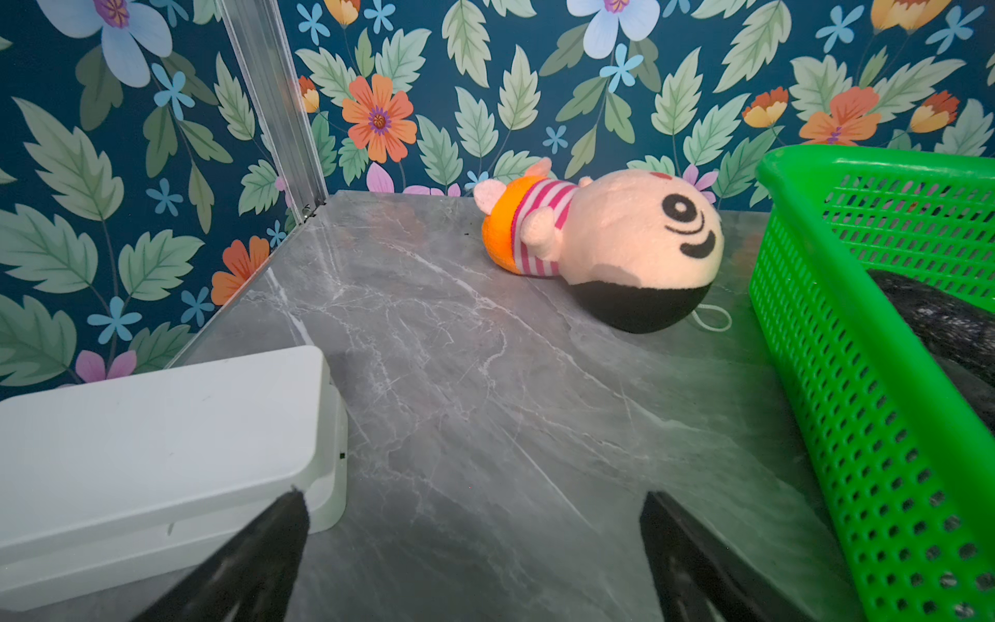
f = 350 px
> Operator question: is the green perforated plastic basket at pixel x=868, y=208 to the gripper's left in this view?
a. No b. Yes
a. No
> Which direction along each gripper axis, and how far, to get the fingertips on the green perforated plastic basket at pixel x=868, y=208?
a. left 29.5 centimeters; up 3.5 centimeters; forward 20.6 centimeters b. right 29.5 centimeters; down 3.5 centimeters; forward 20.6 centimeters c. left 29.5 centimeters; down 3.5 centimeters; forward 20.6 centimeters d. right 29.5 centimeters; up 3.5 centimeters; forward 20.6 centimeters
d. right 29.5 centimeters; up 3.5 centimeters; forward 20.6 centimeters
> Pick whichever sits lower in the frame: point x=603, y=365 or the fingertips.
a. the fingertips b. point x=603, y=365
a. the fingertips
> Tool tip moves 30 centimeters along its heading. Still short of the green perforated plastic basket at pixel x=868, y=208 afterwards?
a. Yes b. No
b. No
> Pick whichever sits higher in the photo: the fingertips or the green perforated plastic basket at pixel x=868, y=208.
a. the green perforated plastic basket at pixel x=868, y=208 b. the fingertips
a. the green perforated plastic basket at pixel x=868, y=208
